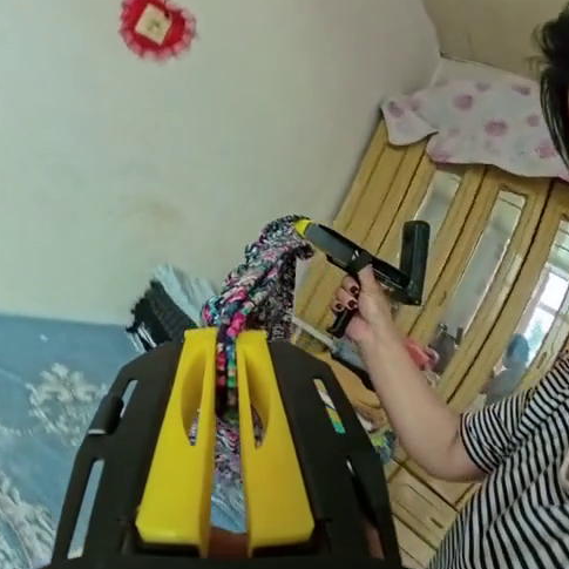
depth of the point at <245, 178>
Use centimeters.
The point at <245, 178> sits about 153.5 centimeters away.
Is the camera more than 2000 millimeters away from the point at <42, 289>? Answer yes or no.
No.
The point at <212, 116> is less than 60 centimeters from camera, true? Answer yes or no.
No.
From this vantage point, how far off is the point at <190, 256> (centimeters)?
145.3 centimeters from the camera.
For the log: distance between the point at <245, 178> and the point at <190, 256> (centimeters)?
Approximately 45.2 centimeters.
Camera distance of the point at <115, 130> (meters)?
0.972 meters from the camera.
